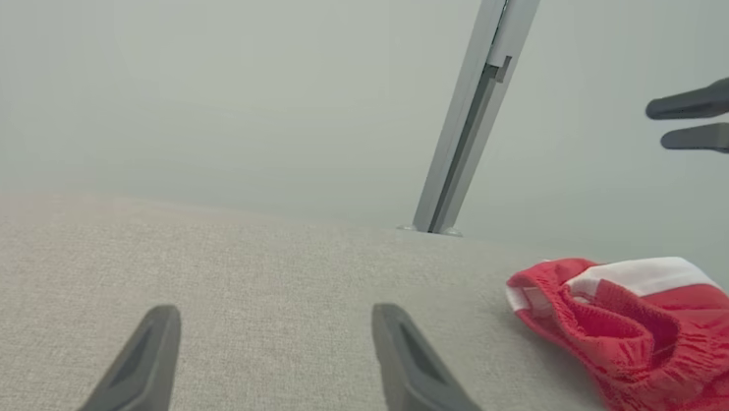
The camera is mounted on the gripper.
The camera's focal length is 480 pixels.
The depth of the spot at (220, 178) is 0.752 m.
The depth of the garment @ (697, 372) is 0.247 m.
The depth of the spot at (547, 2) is 0.720 m.
